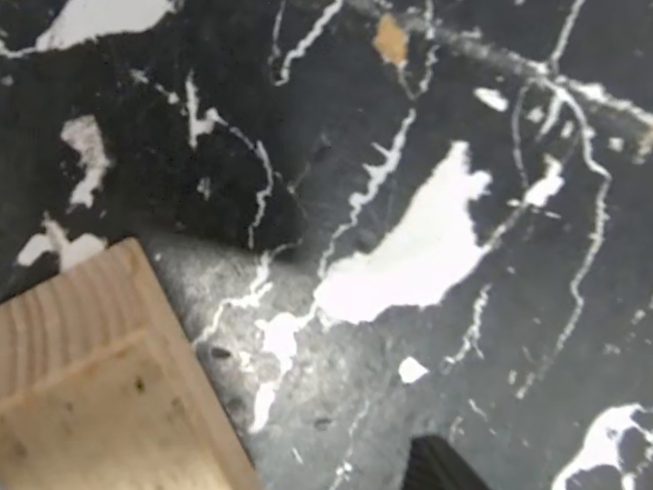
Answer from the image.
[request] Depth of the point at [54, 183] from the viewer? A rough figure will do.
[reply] 10 centimetres
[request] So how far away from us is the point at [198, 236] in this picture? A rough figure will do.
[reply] 11 centimetres
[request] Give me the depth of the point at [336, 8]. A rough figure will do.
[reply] 10 centimetres
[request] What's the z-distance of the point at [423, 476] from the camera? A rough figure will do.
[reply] 10 centimetres
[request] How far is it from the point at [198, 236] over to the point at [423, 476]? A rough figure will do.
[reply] 5 centimetres
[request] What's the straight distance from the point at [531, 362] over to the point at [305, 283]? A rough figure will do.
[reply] 6 centimetres
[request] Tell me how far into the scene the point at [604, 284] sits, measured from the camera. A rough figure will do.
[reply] 15 centimetres
